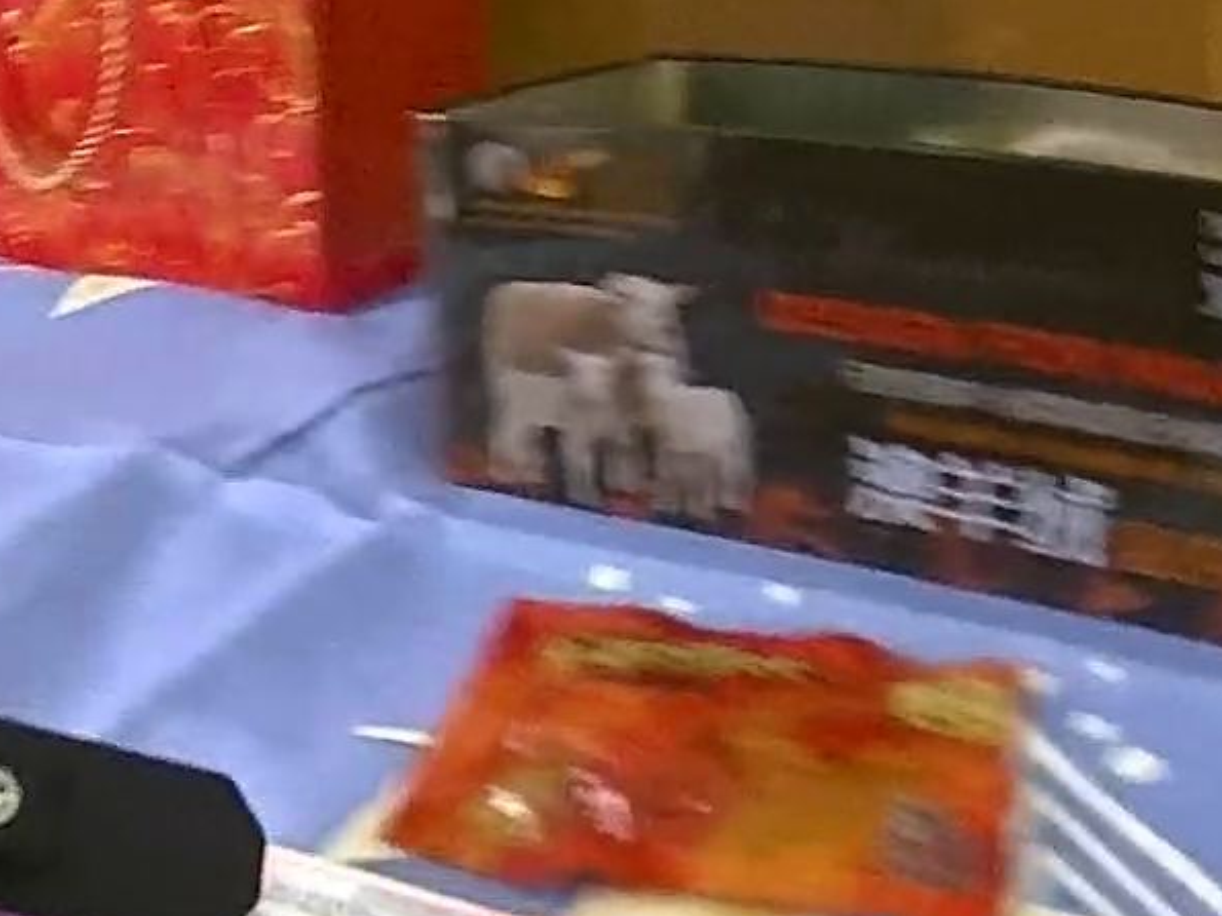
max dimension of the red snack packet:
3.5 in
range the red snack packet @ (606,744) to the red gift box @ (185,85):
12.5 in
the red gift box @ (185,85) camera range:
17.7 in
